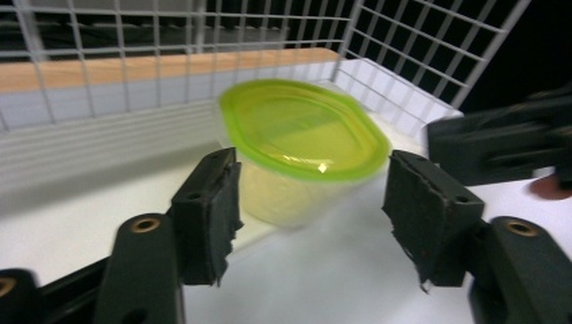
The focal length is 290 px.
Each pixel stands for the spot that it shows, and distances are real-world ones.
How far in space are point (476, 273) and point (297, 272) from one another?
13.2 cm

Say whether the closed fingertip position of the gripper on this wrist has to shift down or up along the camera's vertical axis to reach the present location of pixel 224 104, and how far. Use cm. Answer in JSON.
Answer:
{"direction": "up", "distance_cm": 4.0}

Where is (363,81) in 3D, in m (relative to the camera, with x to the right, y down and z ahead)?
(0.121, -0.122, 0.447)

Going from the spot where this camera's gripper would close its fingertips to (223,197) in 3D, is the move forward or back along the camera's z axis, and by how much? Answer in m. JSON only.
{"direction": "back", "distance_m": 0.031}

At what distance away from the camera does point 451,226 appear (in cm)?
7.1

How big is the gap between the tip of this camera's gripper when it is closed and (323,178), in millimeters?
29

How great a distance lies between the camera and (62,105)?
0.746 ft

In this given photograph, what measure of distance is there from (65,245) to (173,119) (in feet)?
0.420

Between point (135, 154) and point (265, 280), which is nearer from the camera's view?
point (265, 280)

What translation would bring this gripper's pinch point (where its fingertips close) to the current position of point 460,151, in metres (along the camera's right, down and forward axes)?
(0.069, -0.011, 0.019)

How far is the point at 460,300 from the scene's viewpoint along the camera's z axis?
20.0 centimetres

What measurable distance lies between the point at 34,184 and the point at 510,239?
8.89 inches

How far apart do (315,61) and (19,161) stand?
1.416ft

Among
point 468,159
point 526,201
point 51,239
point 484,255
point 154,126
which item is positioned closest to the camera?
point 484,255

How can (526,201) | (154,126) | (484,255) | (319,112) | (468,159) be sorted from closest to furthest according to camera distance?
(484,255) → (468,159) → (319,112) → (154,126) → (526,201)

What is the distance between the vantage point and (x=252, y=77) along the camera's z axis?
371 mm

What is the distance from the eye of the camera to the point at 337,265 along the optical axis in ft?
0.652

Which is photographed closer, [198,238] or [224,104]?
[198,238]

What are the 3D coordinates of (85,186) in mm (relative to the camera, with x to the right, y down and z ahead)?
(-123, 16, 180)

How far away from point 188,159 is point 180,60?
0.239 m

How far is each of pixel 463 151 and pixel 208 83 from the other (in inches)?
10.08

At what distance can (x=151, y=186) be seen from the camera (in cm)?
19.2

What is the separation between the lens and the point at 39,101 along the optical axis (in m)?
0.228

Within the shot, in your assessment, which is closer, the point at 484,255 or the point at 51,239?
the point at 484,255

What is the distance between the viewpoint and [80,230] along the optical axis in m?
0.158

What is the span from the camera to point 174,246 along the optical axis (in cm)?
6.3

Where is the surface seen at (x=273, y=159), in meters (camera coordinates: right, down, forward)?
(-0.006, -0.001, 0.146)
